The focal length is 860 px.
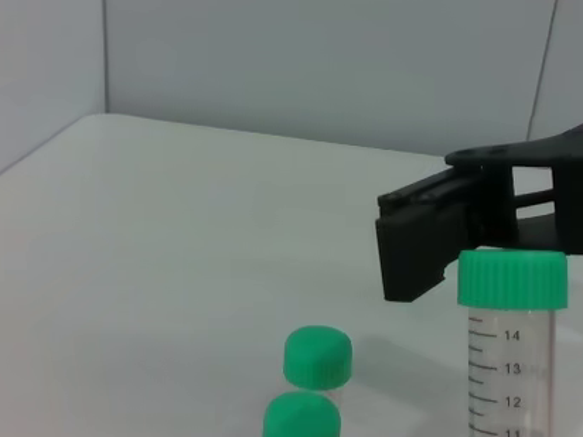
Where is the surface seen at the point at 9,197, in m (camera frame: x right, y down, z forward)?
(-0.195, -0.015, 0.599)

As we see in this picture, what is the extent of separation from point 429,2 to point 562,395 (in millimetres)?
379

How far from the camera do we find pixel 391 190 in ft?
2.223

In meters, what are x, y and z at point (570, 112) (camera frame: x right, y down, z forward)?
(0.238, -0.090, 0.740)

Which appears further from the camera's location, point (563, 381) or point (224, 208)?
point (224, 208)

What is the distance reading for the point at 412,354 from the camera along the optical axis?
0.471m

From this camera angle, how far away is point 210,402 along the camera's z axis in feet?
1.365

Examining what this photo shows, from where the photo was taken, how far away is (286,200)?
2.108ft

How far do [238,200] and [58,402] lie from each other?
0.259m

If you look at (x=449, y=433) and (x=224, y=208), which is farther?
(x=224, y=208)

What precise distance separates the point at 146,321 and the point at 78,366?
0.054 meters

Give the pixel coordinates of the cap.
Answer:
[511,279]

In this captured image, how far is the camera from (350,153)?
2.432ft

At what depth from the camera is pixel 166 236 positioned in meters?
0.569

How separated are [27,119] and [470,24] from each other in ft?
1.189

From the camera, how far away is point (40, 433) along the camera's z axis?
1.266ft

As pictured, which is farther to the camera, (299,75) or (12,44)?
(299,75)

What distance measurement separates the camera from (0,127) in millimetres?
612

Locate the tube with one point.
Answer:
[511, 429]
